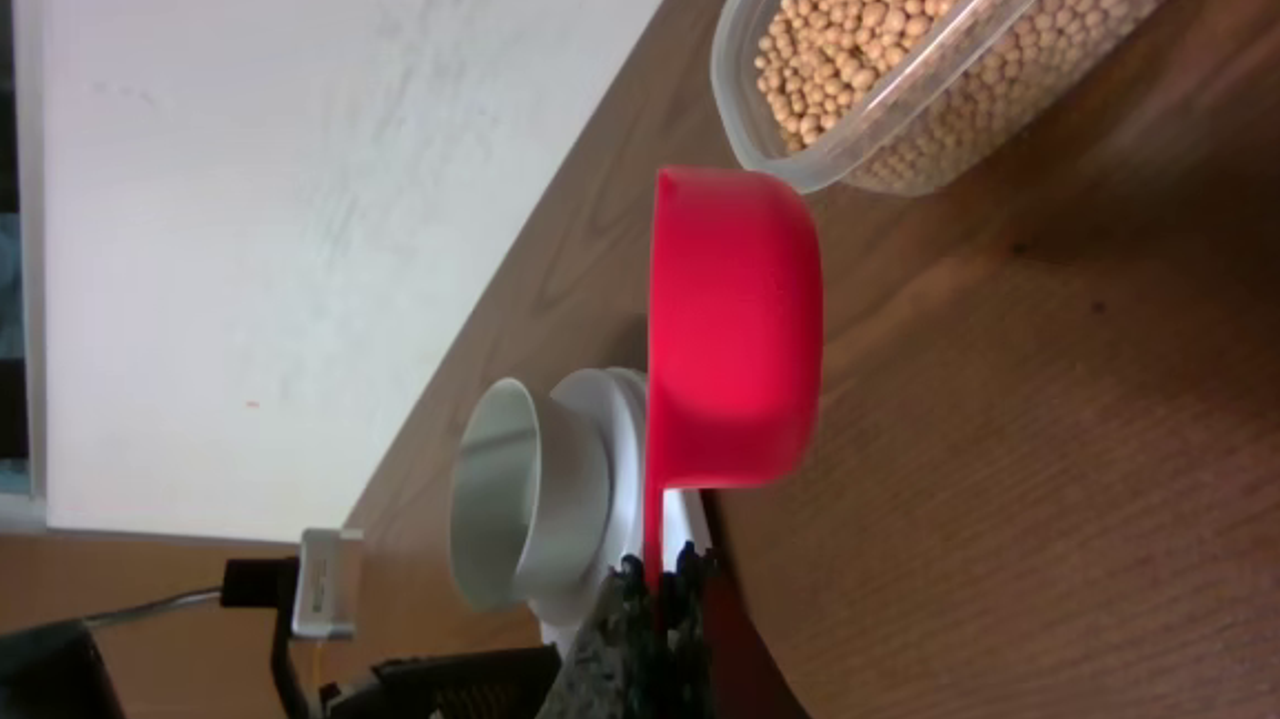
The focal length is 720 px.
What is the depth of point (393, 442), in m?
0.90
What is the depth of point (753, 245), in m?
0.10
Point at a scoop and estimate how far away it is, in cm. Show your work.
Position in the image: (735, 265)
Opposite edges: (649, 375), (820, 379)
Apparent span = √((820 - 649)² + (379 - 375)²) = 171 px
Real span ≈ 2.5 cm
Depth = focal length · real span / apparent span = 720 · 2.5 / 171 = 10.5 cm
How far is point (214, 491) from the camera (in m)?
0.93
